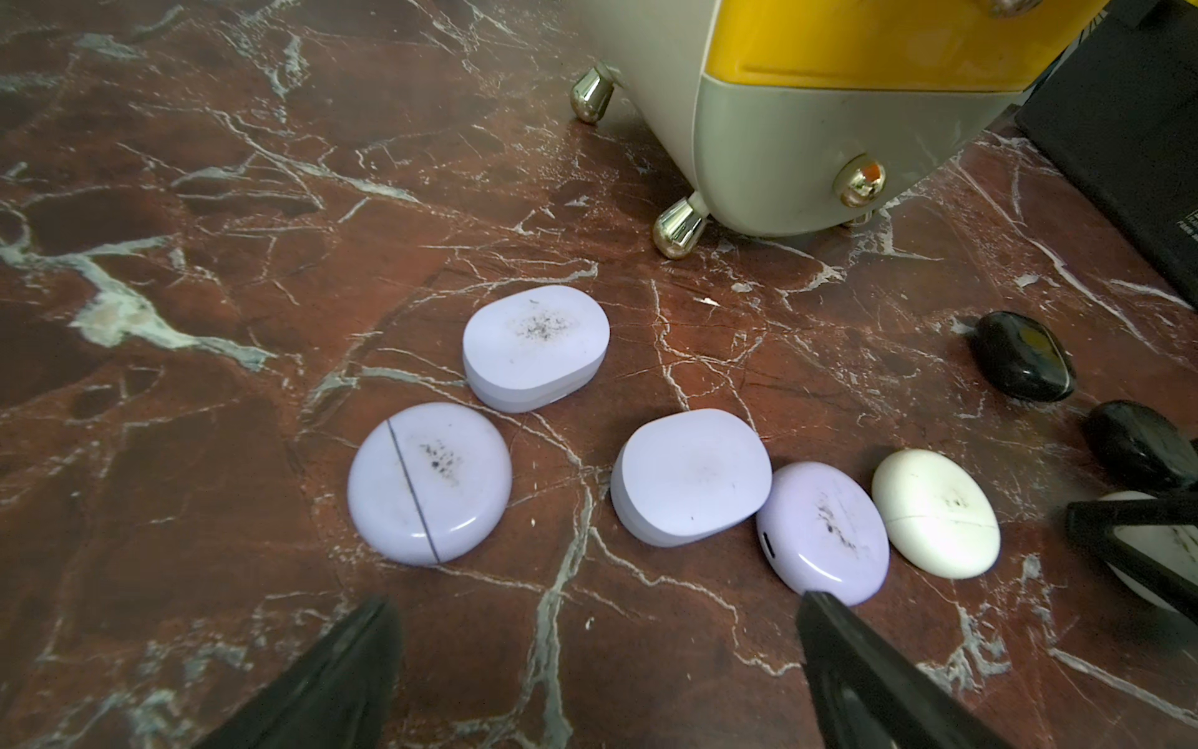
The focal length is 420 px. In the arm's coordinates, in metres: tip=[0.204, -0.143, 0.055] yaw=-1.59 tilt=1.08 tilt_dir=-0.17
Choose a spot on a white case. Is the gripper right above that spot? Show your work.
White case: pixel (934, 513)
Where the gripper would land: (557, 627)
Error right in the image ≈ 0.145 m
Error up in the image ≈ 0.037 m
Image right, in the arm's axes = (cos(yaw), sin(yaw)) = (cos(-1.59), sin(-1.59)) = (-0.019, -1.000)
Image up, in the arm's axes = (-sin(yaw), cos(yaw)) = (1.000, -0.019)
Move = error right · image right + error up · image up = 0.145 · (-0.019, -1.000) + 0.037 · (1.000, -0.019) = (0.034, -0.146) m
Target = tip + move = (0.204, -0.143) + (0.034, -0.146) = (0.238, -0.289) m
Distance to move = √(0.034² + (-0.146)²) = 0.150 m
Lined up (within 0.02 m)? 0.150 ≥ 0.02, so no
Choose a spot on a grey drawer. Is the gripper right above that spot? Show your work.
Grey drawer: pixel (809, 148)
Where the gripper would land: (557, 627)
Error right in the image ≈ 0.090 m
Error up in the image ≈ 0.169 m
Image right, in the arm's axes = (cos(yaw), sin(yaw)) = (cos(-1.59), sin(-1.59)) = (-0.019, -1.000)
Image up, in the arm's axes = (-sin(yaw), cos(yaw)) = (1.000, -0.019)
Move = error right · image right + error up · image up = 0.090 · (-0.019, -1.000) + 0.169 · (1.000, -0.019) = (0.167, -0.093) m
Target = tip + move = (0.204, -0.143) + (0.167, -0.093) = (0.371, -0.236) m
Distance to move = √(0.167² + (-0.093)²) = 0.191 m
Lined up (within 0.02 m)? 0.191 ≥ 0.02, so no
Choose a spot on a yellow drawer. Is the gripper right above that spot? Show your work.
Yellow drawer: pixel (875, 39)
Where the gripper would land: (557, 627)
Error right in the image ≈ 0.088 m
Error up in the image ≈ 0.169 m
Image right, in the arm's axes = (cos(yaw), sin(yaw)) = (cos(-1.59), sin(-1.59)) = (-0.019, -1.000)
Image up, in the arm's axes = (-sin(yaw), cos(yaw)) = (1.000, -0.019)
Move = error right · image right + error up · image up = 0.088 · (-0.019, -1.000) + 0.169 · (1.000, -0.019) = (0.167, -0.091) m
Target = tip + move = (0.204, -0.143) + (0.167, -0.091) = (0.371, -0.234) m
Distance to move = √(0.167² + (-0.091)²) = 0.190 m
Lined up (within 0.02 m)? 0.190 ≥ 0.02, so no
